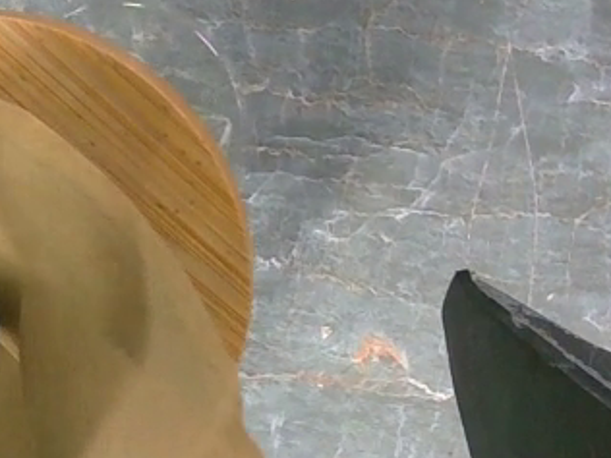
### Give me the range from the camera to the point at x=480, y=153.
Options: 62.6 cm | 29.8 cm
29.8 cm

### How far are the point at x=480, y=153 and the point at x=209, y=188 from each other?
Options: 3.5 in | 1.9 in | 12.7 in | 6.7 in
6.7 in

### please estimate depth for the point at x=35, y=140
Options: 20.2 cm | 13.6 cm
13.6 cm

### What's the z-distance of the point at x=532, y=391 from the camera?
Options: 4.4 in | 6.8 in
4.4 in

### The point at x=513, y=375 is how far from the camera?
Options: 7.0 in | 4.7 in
4.7 in

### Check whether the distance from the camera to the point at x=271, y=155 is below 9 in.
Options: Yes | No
No

